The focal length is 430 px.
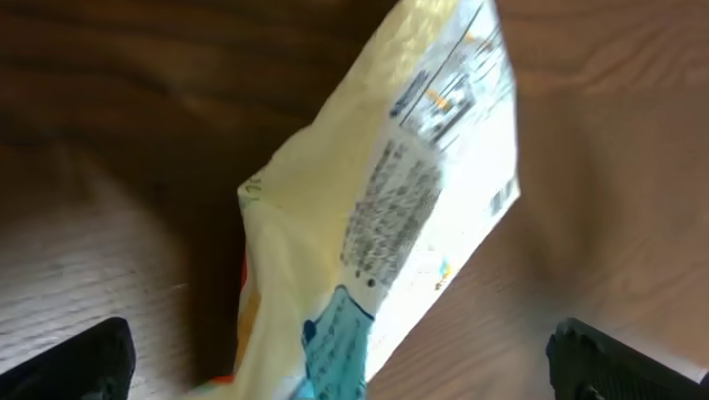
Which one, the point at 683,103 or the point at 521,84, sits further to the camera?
the point at 683,103

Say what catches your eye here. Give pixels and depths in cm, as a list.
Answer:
- bag (400,207): 11.5 cm

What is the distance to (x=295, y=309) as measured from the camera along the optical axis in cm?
11.9

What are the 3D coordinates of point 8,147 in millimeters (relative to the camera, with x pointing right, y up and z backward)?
(-94, 14, -110)

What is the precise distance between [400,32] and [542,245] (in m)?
0.229

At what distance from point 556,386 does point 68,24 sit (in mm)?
154

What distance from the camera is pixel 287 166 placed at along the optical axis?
0.142m

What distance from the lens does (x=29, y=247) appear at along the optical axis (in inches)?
4.55

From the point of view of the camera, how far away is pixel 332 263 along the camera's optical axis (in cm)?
12.0

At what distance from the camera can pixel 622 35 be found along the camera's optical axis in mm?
350

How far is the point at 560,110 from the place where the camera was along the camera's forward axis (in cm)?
30.0

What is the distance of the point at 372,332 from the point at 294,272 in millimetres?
29

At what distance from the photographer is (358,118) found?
130mm

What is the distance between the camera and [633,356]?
77 millimetres

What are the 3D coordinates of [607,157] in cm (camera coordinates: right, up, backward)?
(21.3, 3.6, -36.4)

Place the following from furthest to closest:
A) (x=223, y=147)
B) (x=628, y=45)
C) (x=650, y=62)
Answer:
(x=650, y=62)
(x=628, y=45)
(x=223, y=147)

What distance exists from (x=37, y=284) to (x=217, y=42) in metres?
0.093

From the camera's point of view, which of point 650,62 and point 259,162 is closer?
point 259,162
